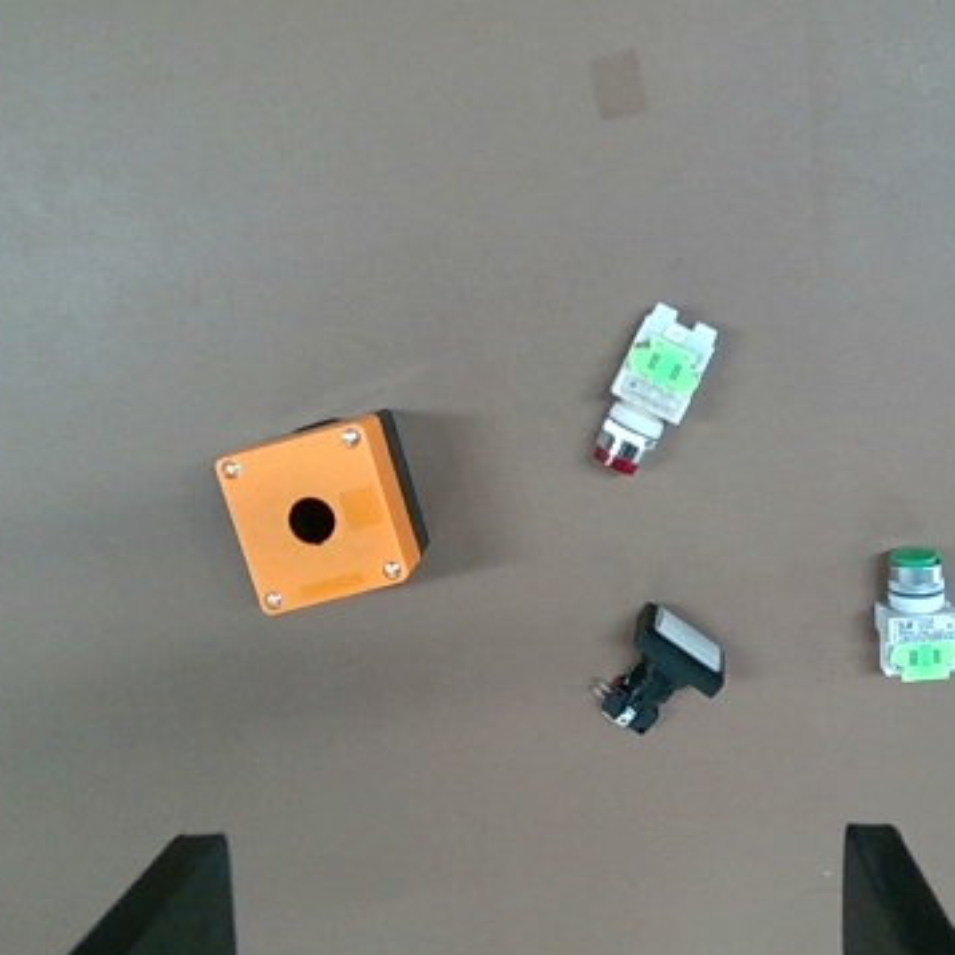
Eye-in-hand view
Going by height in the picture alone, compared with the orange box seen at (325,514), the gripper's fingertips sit lower.
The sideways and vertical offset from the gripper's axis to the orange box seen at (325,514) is 12.4 cm left and 0.9 cm up.
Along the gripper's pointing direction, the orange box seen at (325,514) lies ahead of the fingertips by 32.3 cm.
